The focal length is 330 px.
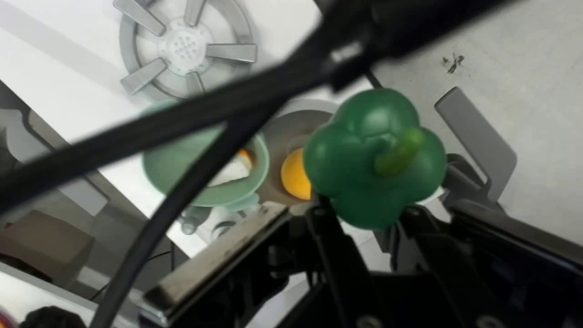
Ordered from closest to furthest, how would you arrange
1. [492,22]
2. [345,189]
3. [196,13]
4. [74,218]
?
[345,189]
[196,13]
[492,22]
[74,218]

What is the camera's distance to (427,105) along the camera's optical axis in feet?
4.26

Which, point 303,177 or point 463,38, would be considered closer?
point 303,177

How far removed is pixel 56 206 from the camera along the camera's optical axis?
1316 mm

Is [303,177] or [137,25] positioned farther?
[303,177]

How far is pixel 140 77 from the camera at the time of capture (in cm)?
32.9

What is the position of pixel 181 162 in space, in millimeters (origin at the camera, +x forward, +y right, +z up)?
(378, -125, 2)

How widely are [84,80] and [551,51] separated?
4.896 ft

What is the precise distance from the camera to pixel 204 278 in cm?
9.1

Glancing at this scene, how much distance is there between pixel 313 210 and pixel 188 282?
0.181 ft

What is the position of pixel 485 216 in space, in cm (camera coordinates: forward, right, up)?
(12.1, 7.0, -1.9)

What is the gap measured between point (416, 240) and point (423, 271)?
1.0cm

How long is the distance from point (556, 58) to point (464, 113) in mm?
954

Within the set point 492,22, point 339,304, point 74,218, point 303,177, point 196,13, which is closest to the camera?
point 339,304

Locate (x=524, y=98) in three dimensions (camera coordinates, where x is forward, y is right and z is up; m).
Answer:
(1.287, 0.897, 0.256)

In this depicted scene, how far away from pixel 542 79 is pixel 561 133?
0.25 m

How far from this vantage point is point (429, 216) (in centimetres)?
12.5

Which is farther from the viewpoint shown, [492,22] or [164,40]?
[492,22]

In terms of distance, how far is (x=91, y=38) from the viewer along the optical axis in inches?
13.21

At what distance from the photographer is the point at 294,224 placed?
0.13 m

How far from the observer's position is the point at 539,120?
1.32 metres

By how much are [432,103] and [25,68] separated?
1.26 m

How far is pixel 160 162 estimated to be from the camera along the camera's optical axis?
0.36m
